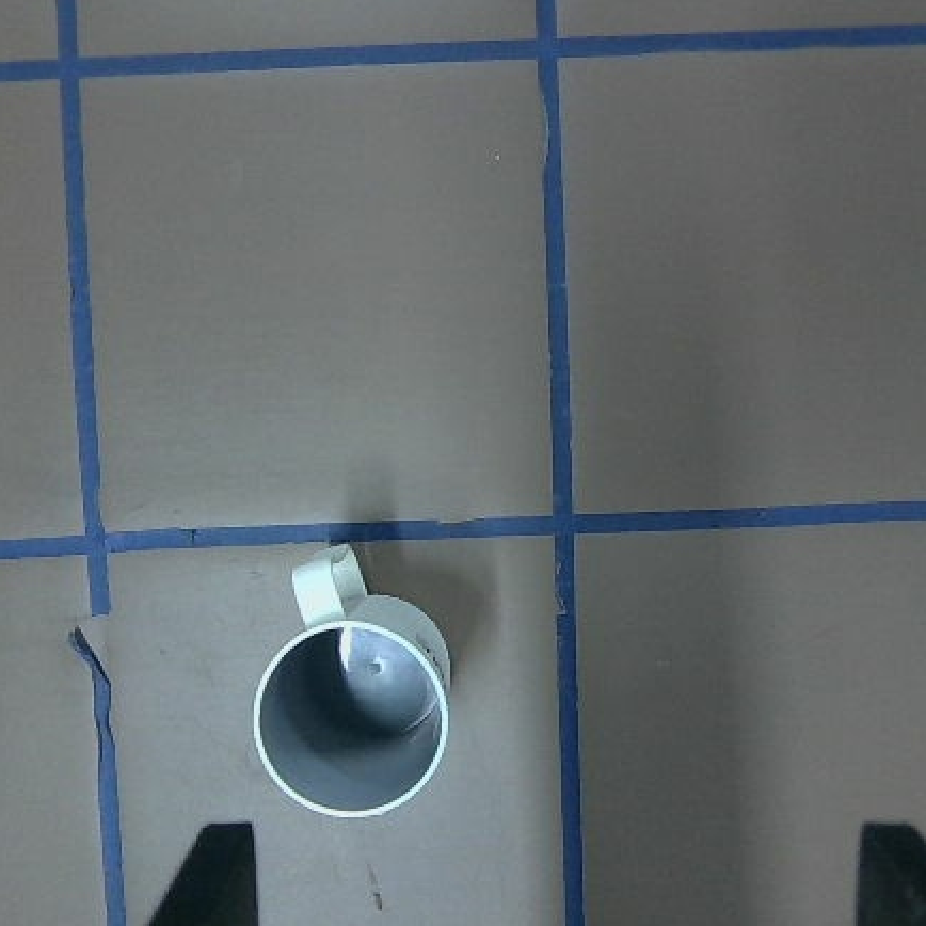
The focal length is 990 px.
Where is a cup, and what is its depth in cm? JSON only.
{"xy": [350, 700], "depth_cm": 50.9}
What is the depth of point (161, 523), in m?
0.504
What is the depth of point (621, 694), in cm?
50.7
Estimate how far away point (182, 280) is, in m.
0.496
